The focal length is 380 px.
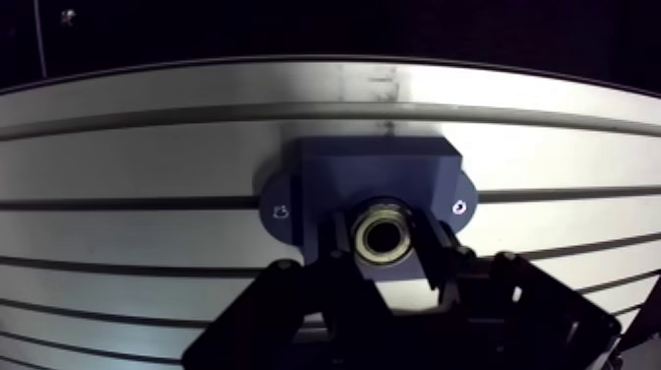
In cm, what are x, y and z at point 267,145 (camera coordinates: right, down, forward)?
(-2.4, -2.2, 18.7)

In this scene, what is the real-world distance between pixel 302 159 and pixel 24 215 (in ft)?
0.641

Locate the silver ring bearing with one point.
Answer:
(383, 230)

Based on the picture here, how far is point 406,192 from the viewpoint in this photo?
0.177 m

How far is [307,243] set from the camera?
18.6 cm

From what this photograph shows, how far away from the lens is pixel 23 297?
0.234m

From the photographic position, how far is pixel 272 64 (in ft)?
0.548

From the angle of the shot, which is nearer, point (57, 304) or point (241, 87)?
point (241, 87)

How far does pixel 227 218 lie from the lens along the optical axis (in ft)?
0.676

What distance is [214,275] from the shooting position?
227mm

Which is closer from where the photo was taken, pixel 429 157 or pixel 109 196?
pixel 429 157

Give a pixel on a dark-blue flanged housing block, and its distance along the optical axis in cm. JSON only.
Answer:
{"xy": [374, 167], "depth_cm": 17.0}

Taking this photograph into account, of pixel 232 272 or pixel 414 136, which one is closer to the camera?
pixel 414 136

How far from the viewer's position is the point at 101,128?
17.8 cm

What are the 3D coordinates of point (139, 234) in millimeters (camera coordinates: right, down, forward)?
(-106, 28, 208)

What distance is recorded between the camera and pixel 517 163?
19.7cm

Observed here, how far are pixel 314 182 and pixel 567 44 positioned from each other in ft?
0.533

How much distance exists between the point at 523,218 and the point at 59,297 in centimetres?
33.9

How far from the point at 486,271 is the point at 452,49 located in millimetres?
109
